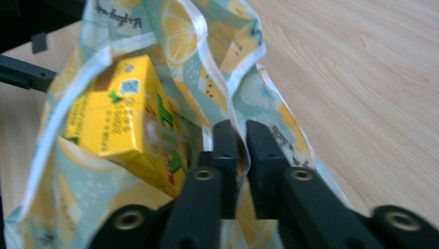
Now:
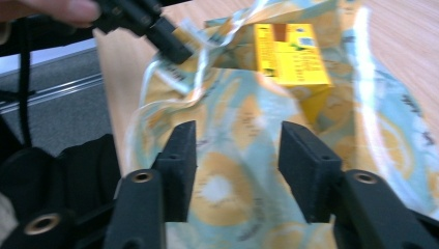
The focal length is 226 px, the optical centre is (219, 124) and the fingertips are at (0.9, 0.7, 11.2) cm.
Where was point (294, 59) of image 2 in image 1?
[105, 117]
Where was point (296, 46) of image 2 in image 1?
[115, 95]
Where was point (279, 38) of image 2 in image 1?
[100, 86]
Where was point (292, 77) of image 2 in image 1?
[96, 145]
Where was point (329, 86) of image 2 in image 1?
[139, 152]
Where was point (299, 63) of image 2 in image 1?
[109, 123]
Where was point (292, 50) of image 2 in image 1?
[108, 103]
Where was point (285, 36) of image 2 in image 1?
[109, 82]
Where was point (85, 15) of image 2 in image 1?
out of view
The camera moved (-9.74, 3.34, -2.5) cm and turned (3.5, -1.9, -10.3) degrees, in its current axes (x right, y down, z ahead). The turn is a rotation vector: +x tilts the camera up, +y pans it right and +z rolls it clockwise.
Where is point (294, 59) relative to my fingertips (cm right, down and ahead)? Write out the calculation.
In image 1: (105, 117)
Lens distortion: small
Corrected for the turn = (105, 117) rotated by (-3.5, 1.9, 10.3) degrees = (116, 112)
Parallax in x = 116 - 294 = -178 px
Pixels from centre = 116 - 219 = -103 px
Depth = (focal length * move right - pixels from centre * move ahead) / parallax = (226 * (-9.74) - (-103) * (-2.5)) / (-178) = (-2201.24 - 257.5) / (-178) = -2458.74 / (-178) = 13.8 cm
Right of the camera = (x - centre x) * depth / focal length = (294 - 219) * 13.8 / 226 = 4.6 cm
Down from the camera = (y - centre y) * depth / focal length = (59 - 124) * 13.8 / 226 = -4.0 cm
Offset = (right, down, depth) - fingertips = (4.6, -4.0, 13.8) - (0.9, 0.7, 11.2) = (3.7, -4.7, 2.6) cm
If I closed now, would that point be between the fingertips? no
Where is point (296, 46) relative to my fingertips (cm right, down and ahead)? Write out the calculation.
In image 1: (115, 95)
Lens distortion: small
Corrected for the turn = (115, 95) rotated by (-3.5, 1.9, 10.3) degrees = (130, 92)
Parallax in x = 130 - 296 = -166 px
Pixels from centre = 130 - 219 = -89 px
Depth = (focal length * move right - pixels from centre * move ahead) / parallax = (226 * (-9.74) - (-89) * (-2.5)) / (-166) = (-2201.24 - 222.5) / (-166) = -2423.74 / (-166) = 14.6 cm
Right of the camera = (x - centre x) * depth / focal length = (296 - 219) * 14.6 / 226 = 5.0 cm
Down from the camera = (y - centre y) * depth / focal length = (46 - 124) * 14.6 / 226 = -5.0 cm
Offset = (right, down, depth) - fingertips = (5.0, -5.0, 14.6) - (0.9, 0.7, 11.2) = (4.1, -5.7, 3.4) cm
If I closed now, would that point be between the fingertips? no
